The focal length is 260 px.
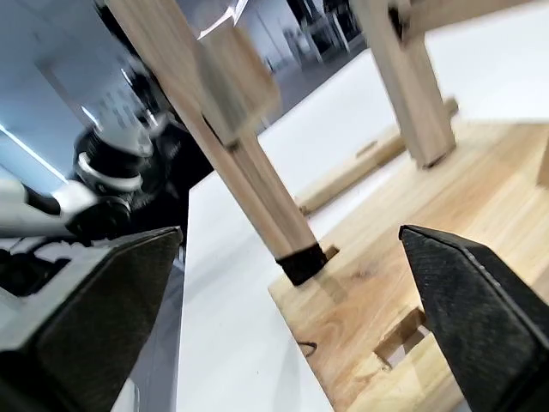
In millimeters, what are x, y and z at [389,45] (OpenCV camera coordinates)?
(79, -127, 191)

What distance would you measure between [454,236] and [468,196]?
0.420 feet

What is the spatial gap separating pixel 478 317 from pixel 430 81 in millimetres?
206

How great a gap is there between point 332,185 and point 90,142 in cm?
29.8

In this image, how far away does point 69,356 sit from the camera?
5.0cm

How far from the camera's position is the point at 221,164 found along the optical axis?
169 millimetres

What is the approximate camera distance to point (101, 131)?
0.304 metres

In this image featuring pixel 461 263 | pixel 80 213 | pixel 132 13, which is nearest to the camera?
pixel 461 263

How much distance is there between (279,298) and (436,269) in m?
0.151

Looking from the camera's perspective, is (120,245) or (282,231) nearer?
(120,245)

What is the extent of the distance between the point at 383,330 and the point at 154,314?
120mm

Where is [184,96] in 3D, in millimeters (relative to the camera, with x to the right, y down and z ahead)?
(-58, -73, 155)

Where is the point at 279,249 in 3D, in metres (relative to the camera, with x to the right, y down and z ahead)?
(-0.002, 0.023, 0.195)

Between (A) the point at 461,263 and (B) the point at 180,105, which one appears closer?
(A) the point at 461,263

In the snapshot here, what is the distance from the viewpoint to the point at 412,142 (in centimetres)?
22.3

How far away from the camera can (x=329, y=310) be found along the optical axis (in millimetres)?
176

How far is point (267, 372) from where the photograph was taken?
19.5cm

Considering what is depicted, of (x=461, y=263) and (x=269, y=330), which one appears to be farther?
(x=269, y=330)

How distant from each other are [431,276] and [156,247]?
85 mm

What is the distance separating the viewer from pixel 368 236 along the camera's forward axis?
206mm

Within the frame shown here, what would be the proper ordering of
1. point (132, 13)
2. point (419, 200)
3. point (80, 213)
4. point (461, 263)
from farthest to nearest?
point (80, 213), point (419, 200), point (132, 13), point (461, 263)

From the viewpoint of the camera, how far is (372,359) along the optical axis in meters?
0.136

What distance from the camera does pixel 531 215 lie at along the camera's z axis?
145mm
